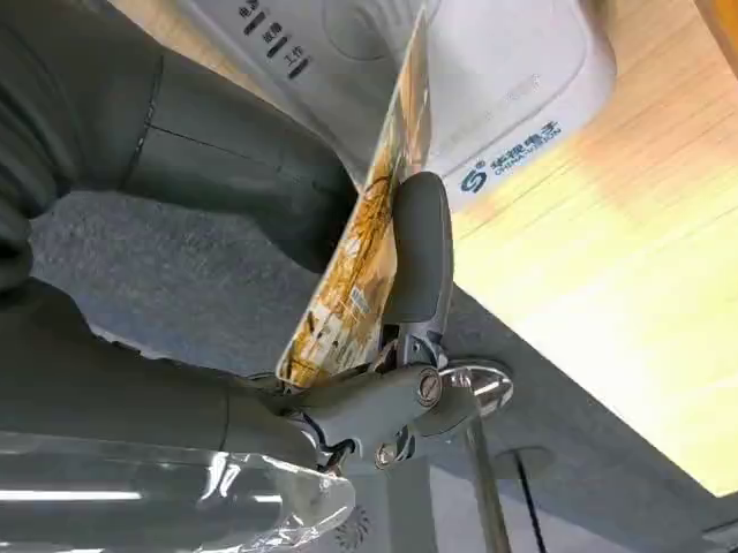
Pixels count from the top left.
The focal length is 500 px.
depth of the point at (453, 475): 219 centimeters
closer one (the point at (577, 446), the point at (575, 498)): the point at (577, 446)
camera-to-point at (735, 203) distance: 22 centimeters
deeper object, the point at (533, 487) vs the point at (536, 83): the point at (533, 487)
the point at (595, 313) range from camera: 27 centimeters
